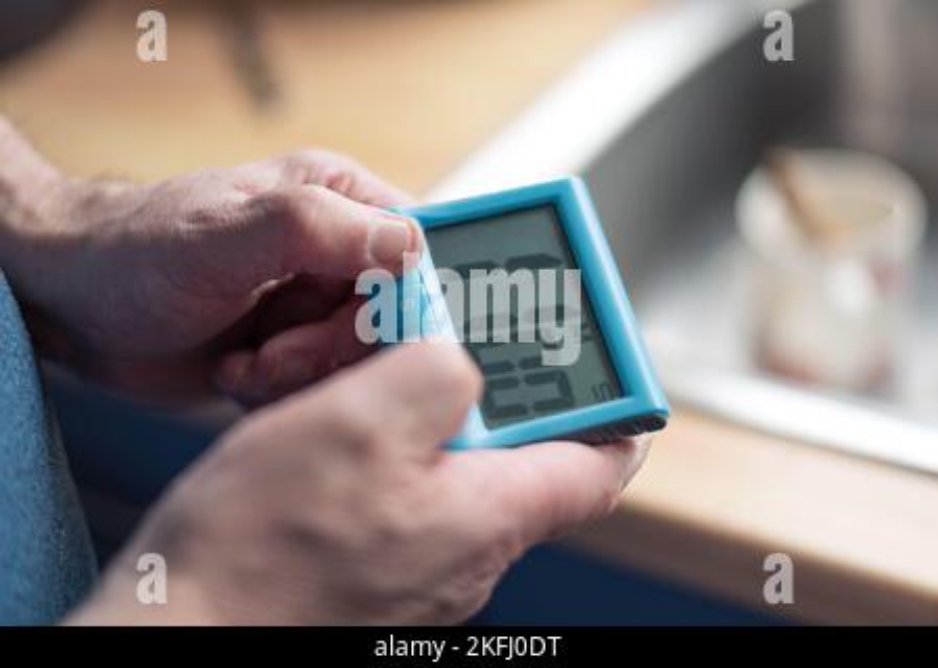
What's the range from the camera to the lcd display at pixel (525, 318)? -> 56 cm
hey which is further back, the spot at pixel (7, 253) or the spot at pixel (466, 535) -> the spot at pixel (7, 253)
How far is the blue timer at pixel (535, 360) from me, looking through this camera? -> 55 cm
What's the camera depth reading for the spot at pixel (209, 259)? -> 57 cm
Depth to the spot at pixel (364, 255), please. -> 55 cm
